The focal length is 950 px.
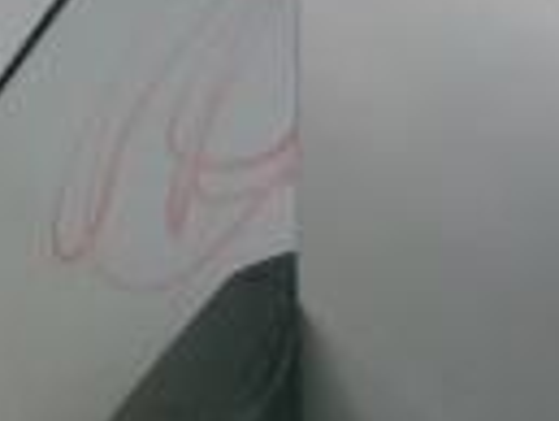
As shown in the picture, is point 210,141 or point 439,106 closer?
point 439,106

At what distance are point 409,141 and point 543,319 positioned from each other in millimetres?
19

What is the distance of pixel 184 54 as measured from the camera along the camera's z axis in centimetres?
23.9

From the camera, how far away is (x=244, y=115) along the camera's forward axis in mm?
224

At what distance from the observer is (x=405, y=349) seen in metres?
0.081

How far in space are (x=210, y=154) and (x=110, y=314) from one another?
0.142ft

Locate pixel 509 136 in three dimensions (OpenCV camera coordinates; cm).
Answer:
(1.9, -0.6, 7.8)

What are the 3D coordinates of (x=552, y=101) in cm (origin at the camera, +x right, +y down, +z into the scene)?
(2.2, -0.9, 7.6)

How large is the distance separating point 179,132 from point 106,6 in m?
0.045

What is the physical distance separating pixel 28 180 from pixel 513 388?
7.73 inches

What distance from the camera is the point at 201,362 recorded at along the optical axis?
82 mm

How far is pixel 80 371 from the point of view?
0.760 feet

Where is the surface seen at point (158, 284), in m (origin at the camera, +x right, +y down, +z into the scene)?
(-0.026, 0.017, 0.226)

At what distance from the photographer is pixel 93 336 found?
0.762ft

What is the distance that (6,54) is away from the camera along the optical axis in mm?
427

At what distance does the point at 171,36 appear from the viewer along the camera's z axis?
0.243 meters

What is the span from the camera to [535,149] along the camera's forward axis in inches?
3.02

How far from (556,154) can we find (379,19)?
0.019 meters
